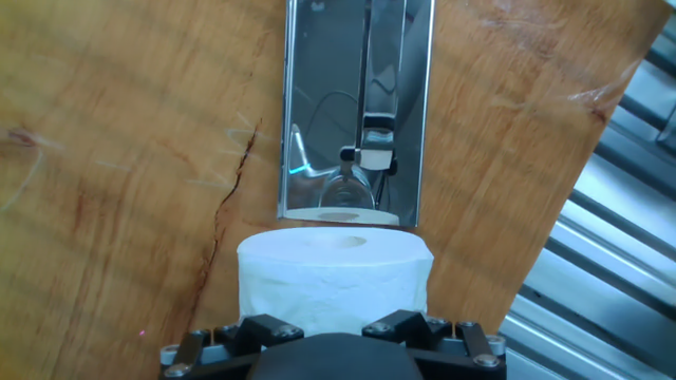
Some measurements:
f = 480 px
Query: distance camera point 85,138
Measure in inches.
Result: Approximately 12.5 in.
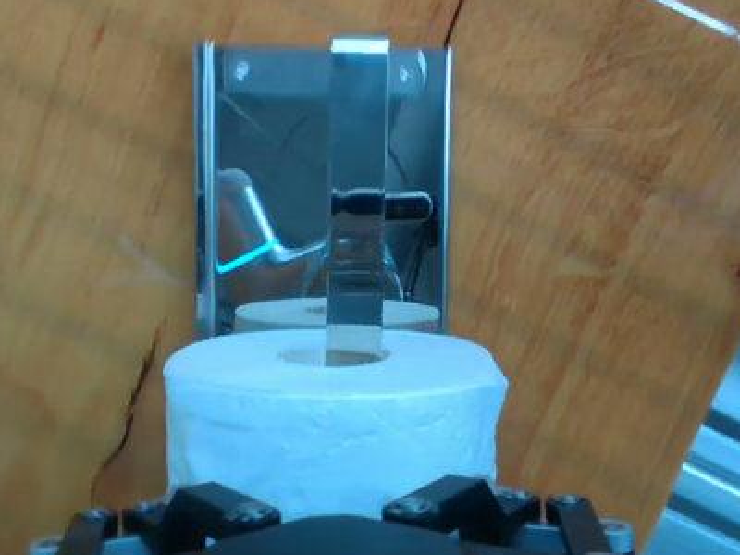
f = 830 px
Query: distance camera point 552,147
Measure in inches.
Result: Approximately 13.6 in.
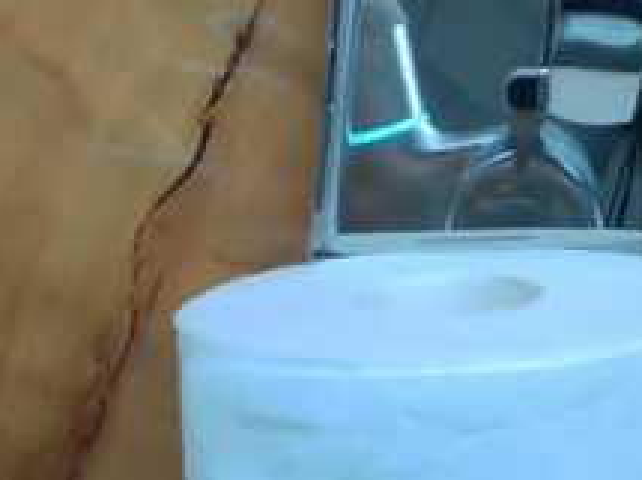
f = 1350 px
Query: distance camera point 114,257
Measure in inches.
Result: Approximately 12.0 in.
